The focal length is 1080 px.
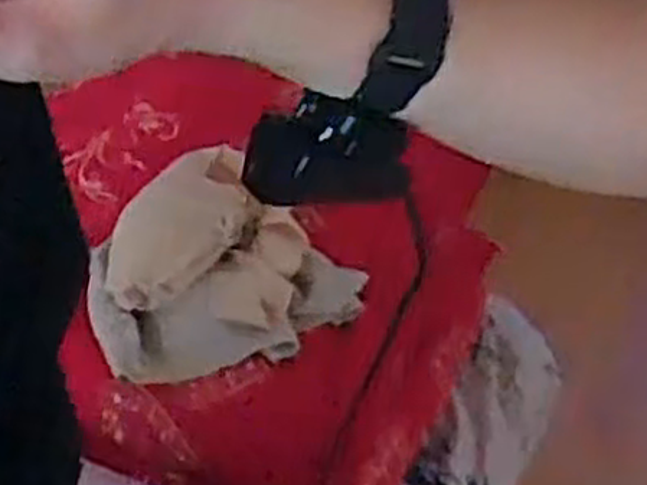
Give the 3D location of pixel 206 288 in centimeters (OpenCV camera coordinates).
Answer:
(-11.6, 4.6, 106.8)

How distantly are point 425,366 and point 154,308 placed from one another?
14.65 inches

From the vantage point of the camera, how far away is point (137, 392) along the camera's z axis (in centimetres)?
99.6

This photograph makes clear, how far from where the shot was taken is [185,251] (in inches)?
41.72

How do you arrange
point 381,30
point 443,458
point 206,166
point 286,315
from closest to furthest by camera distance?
point 381,30 → point 286,315 → point 206,166 → point 443,458

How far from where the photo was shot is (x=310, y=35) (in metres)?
0.388

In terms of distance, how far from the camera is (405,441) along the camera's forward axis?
4.124 feet

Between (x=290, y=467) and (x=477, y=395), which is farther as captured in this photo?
(x=477, y=395)

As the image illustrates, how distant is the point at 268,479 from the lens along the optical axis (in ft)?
3.513

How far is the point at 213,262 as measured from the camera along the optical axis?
3.536ft

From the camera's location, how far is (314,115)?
1.386ft

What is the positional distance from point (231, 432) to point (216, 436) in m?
0.015

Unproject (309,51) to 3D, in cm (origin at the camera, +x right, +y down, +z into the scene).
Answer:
(-0.5, -6.9, 39.3)

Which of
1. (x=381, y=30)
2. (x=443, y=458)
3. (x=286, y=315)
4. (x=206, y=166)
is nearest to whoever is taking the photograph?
(x=381, y=30)

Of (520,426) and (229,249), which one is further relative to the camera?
(520,426)

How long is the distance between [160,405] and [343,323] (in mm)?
198

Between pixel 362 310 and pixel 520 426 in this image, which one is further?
pixel 520 426

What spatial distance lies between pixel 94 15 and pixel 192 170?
84.9cm

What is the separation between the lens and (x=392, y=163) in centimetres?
44.5

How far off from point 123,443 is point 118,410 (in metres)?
0.043

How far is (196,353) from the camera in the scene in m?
1.034

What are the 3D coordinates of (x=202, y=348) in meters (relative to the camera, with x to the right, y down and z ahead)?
(-0.118, 0.104, 1.040)

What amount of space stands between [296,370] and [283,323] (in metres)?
0.054
